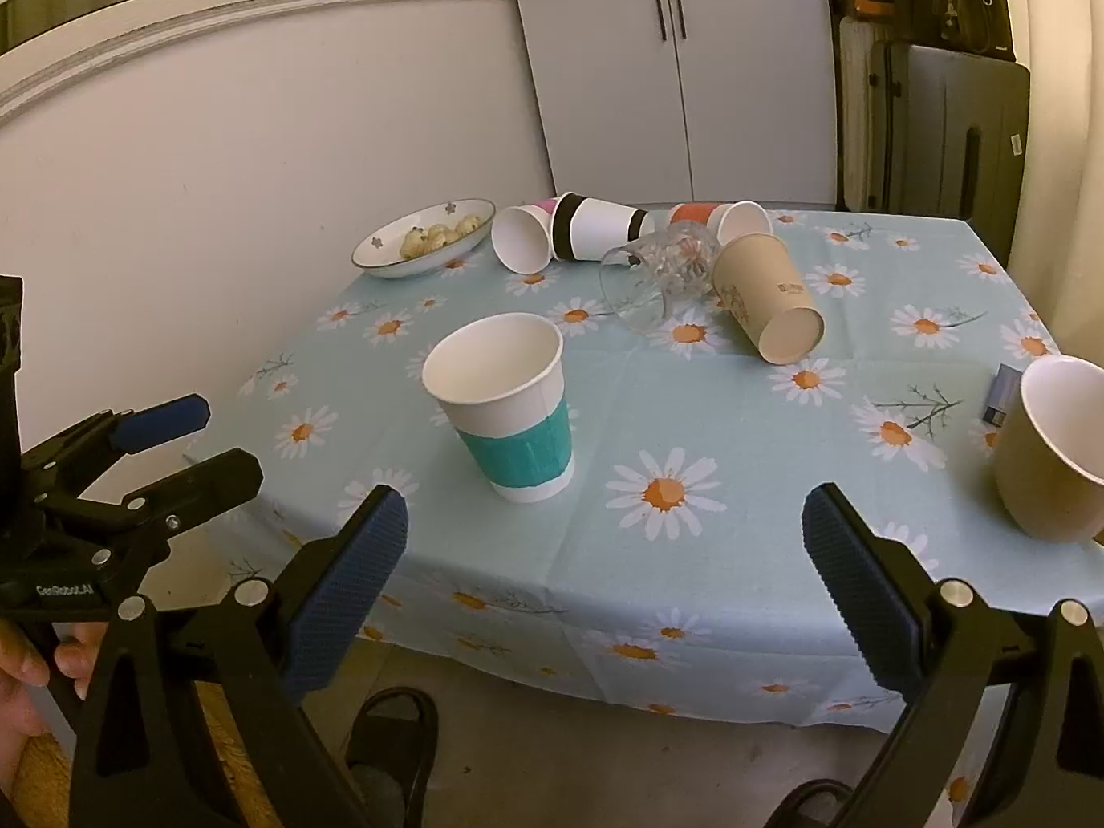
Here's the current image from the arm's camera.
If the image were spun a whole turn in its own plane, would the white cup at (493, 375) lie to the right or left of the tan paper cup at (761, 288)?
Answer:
Left.
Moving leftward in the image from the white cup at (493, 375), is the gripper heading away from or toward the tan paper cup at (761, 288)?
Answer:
Away from.
